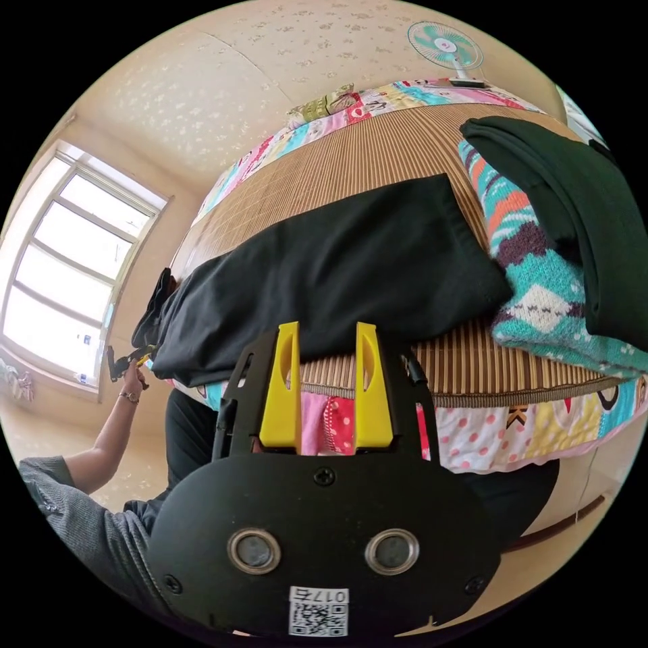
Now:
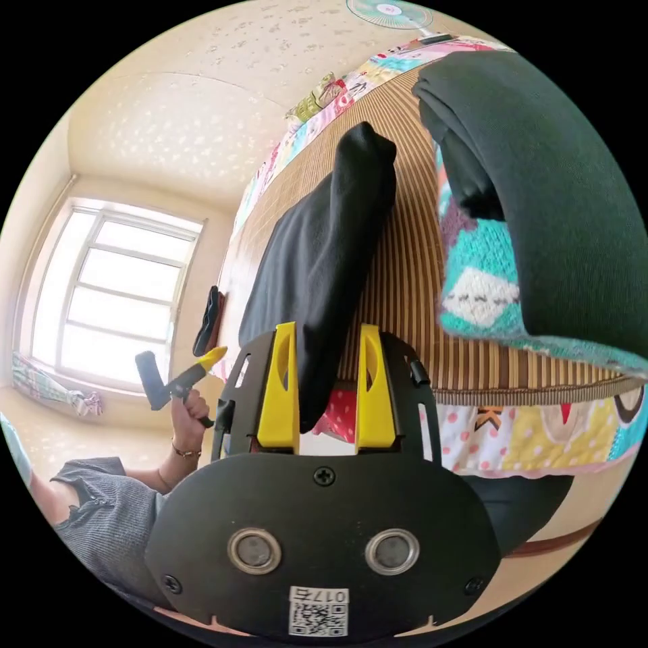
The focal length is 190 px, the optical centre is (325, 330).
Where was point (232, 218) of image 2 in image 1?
[200, 201]
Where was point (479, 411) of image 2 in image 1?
[510, 411]
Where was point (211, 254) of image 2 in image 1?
[168, 235]
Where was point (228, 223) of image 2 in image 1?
[193, 205]
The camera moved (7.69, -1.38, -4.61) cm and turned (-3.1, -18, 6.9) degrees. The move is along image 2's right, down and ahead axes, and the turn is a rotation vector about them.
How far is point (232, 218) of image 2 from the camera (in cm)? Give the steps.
Same point in image 1: (200, 201)
Lens distortion: too large to triangulate
Depth: about 165.5 cm
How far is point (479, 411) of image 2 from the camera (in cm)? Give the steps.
Same point in image 1: (510, 411)
Lens distortion: too large to triangulate
Depth: about 9.7 cm
